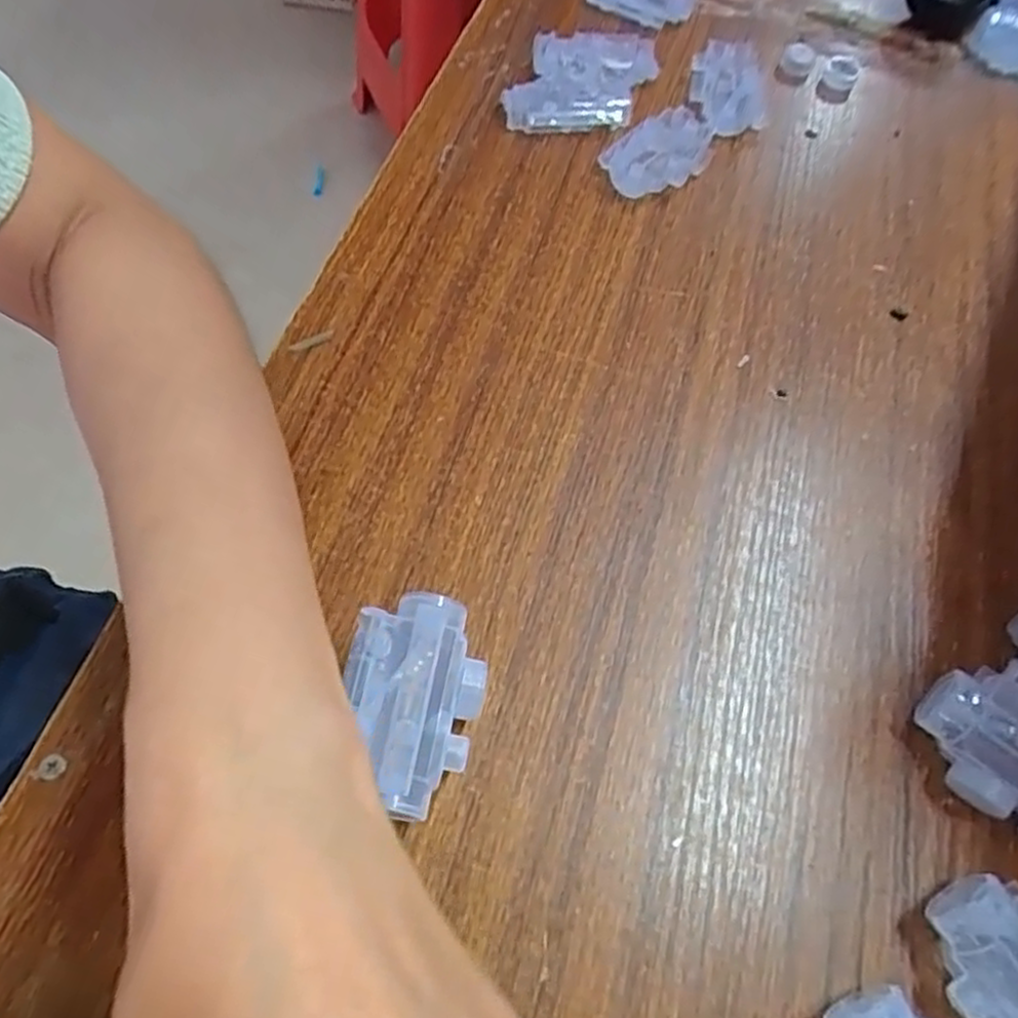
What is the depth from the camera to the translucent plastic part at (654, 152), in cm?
39.4
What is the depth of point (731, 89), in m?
0.42
